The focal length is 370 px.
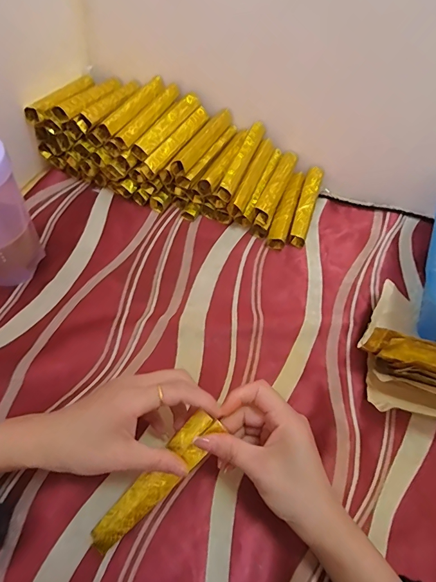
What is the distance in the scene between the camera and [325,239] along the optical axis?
1.660 feet

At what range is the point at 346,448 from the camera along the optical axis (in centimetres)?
33.8

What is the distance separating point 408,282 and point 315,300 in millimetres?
122

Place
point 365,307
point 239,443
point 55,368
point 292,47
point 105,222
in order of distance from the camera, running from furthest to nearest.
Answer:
point 292,47 → point 105,222 → point 365,307 → point 55,368 → point 239,443

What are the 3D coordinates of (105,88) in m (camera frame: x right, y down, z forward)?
(-0.160, -0.286, 0.524)

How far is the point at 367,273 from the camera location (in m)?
0.465

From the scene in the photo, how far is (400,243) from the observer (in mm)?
496

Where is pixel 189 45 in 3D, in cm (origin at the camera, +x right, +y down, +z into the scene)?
(-4.4, -37.7, 56.8)

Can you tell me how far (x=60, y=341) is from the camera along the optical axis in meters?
0.390

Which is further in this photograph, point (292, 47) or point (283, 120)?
point (283, 120)

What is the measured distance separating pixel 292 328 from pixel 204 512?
202mm

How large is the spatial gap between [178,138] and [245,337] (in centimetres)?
27.7

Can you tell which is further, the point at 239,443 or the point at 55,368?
the point at 55,368

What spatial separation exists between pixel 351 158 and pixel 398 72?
14.4cm

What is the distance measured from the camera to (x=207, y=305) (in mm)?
428

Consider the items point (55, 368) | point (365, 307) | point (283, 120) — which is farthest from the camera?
point (283, 120)

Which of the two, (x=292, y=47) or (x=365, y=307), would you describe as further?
(x=292, y=47)

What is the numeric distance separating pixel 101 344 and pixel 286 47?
1.759 feet

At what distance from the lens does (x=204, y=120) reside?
0.515 m

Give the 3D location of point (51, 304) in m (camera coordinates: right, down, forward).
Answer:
(-0.188, 0.015, 0.417)

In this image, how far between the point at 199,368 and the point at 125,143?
0.293 meters

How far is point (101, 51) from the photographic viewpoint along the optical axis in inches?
21.30

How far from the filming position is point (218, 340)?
403 millimetres
